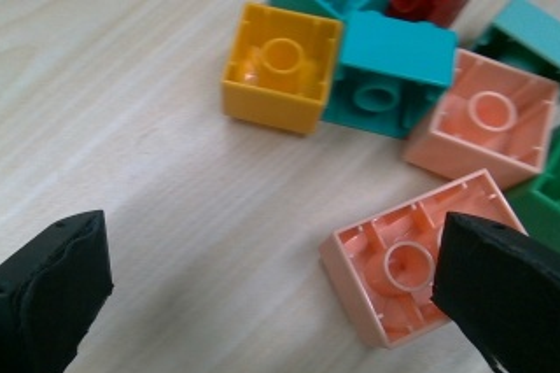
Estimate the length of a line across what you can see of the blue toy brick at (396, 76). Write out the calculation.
Physical span ≈ 3.0 cm
Edges: (339, 63), (446, 88)
Span in the image = √((446 − 339)² + (88 − 63)²) = 110 px
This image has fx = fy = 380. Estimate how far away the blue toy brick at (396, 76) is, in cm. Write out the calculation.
Distance = focal length × physical span ÷ span in the image = 380 × 3.0 ÷ 110 = 10.4 cm
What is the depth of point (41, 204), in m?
0.127
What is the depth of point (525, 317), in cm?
6.5
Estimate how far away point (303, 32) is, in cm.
12.3
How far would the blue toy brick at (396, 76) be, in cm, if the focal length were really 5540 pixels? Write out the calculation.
Distance = focal length × physical span ÷ span in the image = 5540 × 3.0 ÷ 110 = 151.1 cm
